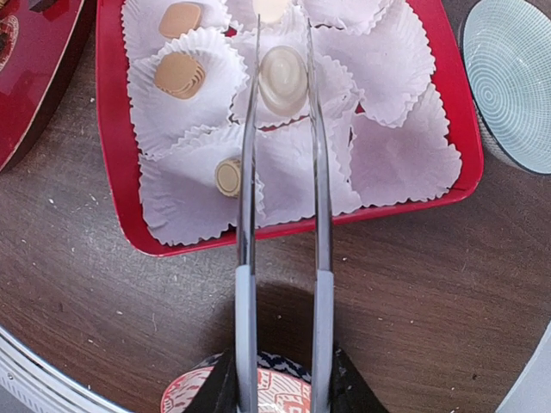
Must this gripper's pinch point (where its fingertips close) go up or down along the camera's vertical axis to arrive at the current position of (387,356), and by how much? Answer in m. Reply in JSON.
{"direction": "down", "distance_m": 0.063}

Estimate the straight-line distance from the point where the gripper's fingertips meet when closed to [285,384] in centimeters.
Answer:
12.3

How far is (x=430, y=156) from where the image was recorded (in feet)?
0.481

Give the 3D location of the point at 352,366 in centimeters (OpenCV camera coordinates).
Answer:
(2.2, 4.8, 7.6)

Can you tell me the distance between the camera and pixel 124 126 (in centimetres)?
14.6

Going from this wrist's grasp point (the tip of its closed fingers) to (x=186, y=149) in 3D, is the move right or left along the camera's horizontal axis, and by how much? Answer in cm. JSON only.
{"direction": "left", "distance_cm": 5.8}

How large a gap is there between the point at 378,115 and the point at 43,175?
25.8cm

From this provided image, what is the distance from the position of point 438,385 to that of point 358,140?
0.223 metres

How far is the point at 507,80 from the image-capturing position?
152 millimetres

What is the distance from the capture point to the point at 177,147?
0.534 feet

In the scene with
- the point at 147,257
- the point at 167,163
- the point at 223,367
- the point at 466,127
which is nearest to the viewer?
the point at 223,367

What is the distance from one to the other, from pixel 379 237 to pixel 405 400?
0.515 feet

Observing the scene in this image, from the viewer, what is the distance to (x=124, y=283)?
19.6 centimetres

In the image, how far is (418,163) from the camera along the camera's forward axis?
14.9cm

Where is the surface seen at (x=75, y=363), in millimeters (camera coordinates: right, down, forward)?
(-203, 158, 210)

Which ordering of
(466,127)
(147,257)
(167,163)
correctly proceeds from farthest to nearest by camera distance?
(147,257), (167,163), (466,127)

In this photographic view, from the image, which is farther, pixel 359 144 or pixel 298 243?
pixel 298 243

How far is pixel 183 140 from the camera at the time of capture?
158 mm

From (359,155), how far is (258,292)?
4.36 inches

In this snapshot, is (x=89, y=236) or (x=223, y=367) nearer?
(x=223, y=367)

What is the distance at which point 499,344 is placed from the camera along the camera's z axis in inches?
7.52

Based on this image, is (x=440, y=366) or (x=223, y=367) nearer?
(x=223, y=367)

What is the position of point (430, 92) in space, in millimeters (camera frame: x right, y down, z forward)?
(87, -65, 145)

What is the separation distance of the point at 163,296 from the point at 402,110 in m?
0.201

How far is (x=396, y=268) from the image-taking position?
186mm

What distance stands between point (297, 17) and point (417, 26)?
0.235 ft

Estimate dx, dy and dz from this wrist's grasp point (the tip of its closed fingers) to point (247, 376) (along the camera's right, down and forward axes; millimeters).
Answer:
(-10, -8, -22)
